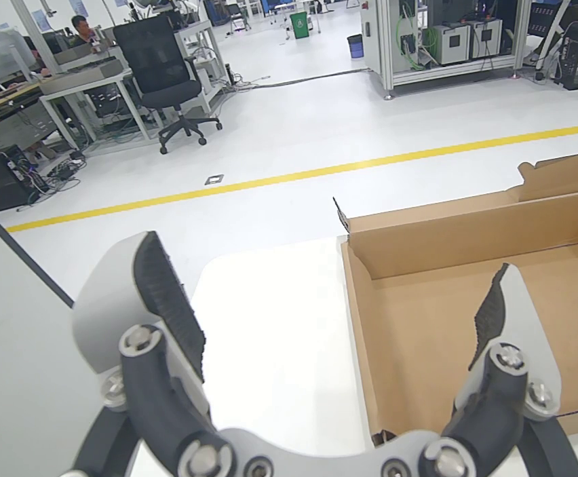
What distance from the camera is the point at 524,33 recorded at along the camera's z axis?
2.512 metres

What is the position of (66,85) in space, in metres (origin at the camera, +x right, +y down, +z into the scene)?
(-2.124, -1.458, 3.259)

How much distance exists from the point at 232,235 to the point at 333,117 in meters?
1.564

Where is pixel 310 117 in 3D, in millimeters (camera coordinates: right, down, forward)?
(190, -1070, 2892)

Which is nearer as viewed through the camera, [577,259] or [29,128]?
[577,259]

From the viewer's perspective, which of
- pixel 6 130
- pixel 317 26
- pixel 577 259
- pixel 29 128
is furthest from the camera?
pixel 317 26

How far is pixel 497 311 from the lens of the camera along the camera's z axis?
0.094 m

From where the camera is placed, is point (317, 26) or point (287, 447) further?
point (317, 26)

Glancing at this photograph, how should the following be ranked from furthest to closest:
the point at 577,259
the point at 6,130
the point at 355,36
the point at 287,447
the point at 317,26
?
the point at 317,26 → the point at 355,36 → the point at 6,130 → the point at 577,259 → the point at 287,447

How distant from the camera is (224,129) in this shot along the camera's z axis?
316.9cm

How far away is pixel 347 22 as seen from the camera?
539.3 centimetres

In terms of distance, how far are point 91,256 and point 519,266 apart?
217.3cm

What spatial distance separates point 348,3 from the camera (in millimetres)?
5943

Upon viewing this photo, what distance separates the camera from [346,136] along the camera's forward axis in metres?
2.436

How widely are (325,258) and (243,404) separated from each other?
217 mm

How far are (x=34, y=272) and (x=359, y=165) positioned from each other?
183.6 centimetres

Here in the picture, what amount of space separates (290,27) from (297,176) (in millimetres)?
5163

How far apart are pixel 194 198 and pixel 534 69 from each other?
10.199 feet

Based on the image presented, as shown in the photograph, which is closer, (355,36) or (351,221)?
(351,221)

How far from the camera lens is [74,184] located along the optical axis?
2.973 meters

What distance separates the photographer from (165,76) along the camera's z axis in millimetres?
2964

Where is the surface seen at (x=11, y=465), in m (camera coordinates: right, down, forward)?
(-0.343, 0.277, 0.394)

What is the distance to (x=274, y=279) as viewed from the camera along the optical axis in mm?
450
